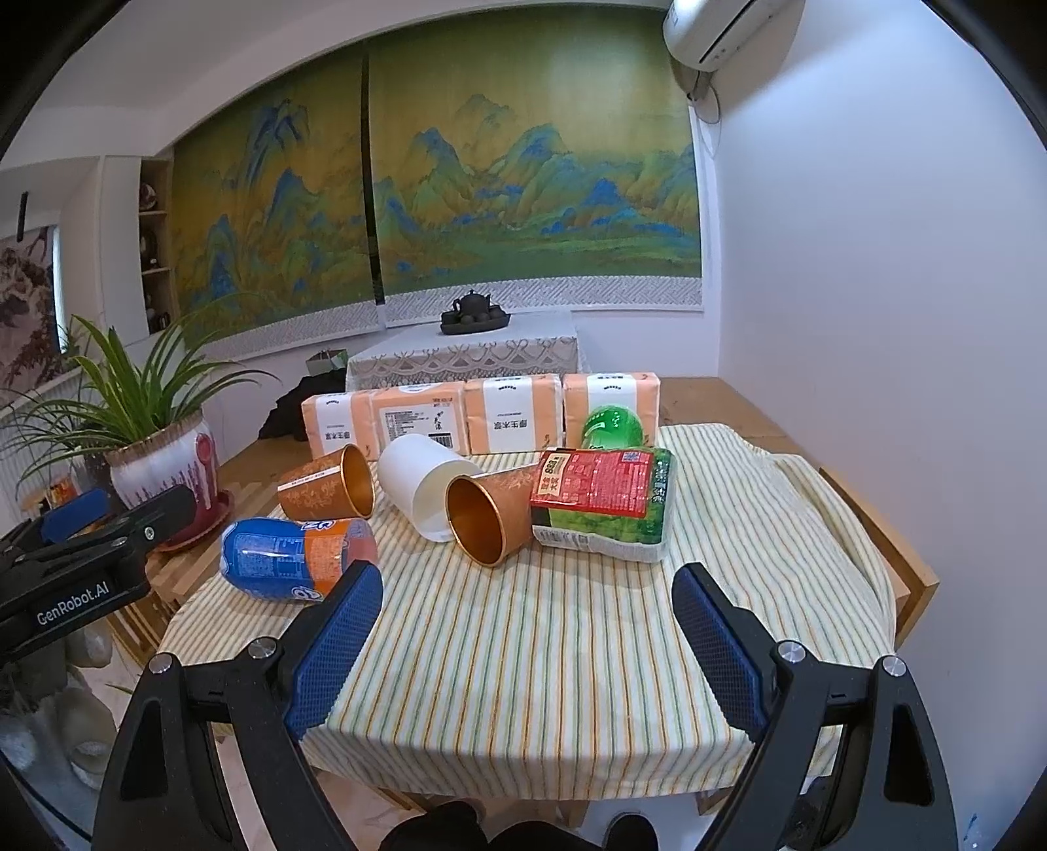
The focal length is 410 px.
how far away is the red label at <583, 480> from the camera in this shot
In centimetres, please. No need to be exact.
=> 28
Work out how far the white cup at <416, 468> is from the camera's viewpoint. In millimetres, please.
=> 321
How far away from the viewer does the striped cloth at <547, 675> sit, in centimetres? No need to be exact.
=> 21
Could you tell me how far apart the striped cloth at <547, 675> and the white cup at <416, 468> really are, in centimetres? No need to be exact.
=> 19
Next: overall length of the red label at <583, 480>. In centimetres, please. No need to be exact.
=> 8
